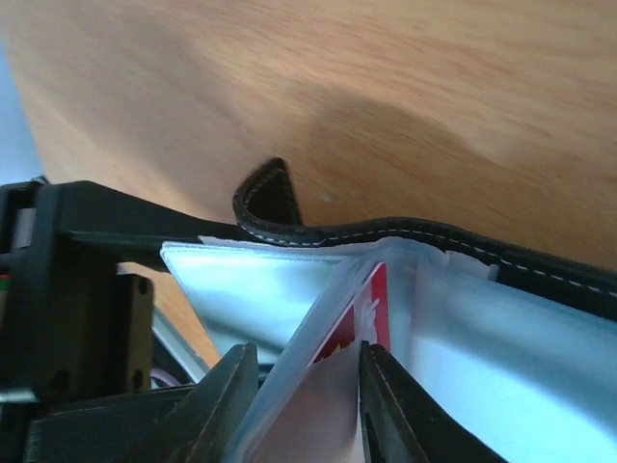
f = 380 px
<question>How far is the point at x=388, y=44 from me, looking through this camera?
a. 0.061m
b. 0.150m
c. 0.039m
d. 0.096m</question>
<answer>d. 0.096m</answer>
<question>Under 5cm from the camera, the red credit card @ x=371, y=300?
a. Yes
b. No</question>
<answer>b. No</answer>
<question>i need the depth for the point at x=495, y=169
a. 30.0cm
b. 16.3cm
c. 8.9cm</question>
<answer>c. 8.9cm</answer>
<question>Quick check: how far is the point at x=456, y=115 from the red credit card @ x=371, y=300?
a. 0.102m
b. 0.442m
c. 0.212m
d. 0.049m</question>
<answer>d. 0.049m</answer>
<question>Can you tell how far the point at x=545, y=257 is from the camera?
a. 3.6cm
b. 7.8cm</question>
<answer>b. 7.8cm</answer>
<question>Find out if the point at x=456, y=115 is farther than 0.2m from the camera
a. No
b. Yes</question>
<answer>a. No</answer>
